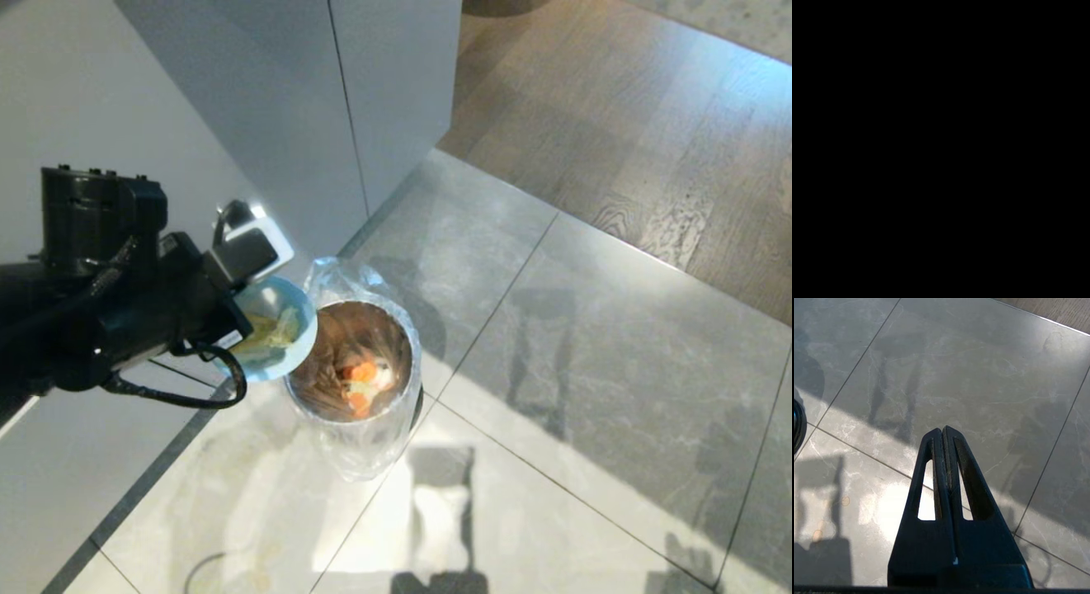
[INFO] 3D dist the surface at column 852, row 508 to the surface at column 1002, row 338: 63.8 centimetres
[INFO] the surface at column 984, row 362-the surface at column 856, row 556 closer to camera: the surface at column 856, row 556
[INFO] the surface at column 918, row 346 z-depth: 78.0 centimetres
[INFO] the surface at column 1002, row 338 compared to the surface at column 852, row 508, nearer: the surface at column 852, row 508
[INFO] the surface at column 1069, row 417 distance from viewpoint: 72.0 centimetres
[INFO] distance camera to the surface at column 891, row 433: 71.5 centimetres
